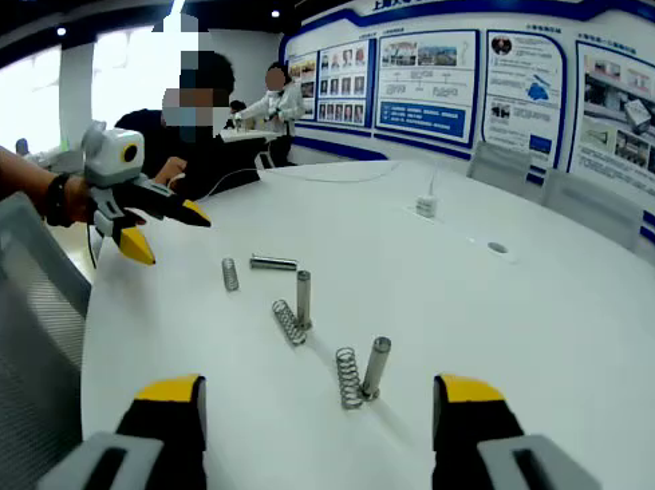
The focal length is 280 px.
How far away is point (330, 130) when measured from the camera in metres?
3.54

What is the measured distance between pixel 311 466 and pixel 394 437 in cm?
5.9

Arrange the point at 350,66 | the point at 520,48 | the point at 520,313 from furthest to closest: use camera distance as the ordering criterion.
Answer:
the point at 350,66 → the point at 520,48 → the point at 520,313

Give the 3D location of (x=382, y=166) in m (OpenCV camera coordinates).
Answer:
(0.207, -0.295, 1.020)

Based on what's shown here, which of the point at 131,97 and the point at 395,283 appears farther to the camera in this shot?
the point at 131,97

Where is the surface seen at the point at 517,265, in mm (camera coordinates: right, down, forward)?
(309, 33, 382)

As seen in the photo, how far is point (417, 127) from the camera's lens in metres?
2.41

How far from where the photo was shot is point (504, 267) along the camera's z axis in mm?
375

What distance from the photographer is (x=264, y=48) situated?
3986 mm

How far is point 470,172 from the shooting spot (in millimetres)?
1822

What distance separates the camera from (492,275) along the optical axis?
0.35 meters

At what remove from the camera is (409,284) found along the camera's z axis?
326 millimetres

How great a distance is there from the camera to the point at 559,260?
406 mm

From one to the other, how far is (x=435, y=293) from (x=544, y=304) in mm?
165

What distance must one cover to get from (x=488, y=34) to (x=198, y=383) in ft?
8.45

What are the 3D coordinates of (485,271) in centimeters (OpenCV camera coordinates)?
(23.0, 3.8, 36.3)

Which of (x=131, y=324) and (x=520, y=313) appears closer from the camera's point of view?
(x=131, y=324)

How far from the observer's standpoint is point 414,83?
2.26 metres

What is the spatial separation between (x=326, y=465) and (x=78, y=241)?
2.88m

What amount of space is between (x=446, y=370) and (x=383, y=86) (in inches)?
118.19

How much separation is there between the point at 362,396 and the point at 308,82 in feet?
14.05

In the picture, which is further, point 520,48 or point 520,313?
point 520,48

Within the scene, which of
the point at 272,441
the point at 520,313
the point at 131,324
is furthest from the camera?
the point at 520,313
